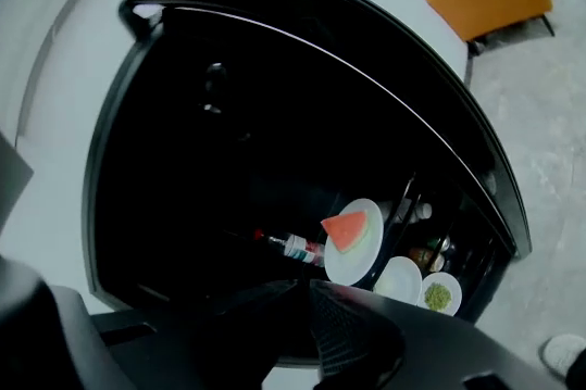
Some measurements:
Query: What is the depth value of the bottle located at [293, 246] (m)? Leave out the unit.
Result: 0.416
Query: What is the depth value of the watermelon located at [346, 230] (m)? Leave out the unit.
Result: 0.235
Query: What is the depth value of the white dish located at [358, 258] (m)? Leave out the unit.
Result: 0.230
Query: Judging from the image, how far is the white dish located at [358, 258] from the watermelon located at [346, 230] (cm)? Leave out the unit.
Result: 4.5
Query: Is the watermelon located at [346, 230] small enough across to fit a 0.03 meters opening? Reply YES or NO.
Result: NO.
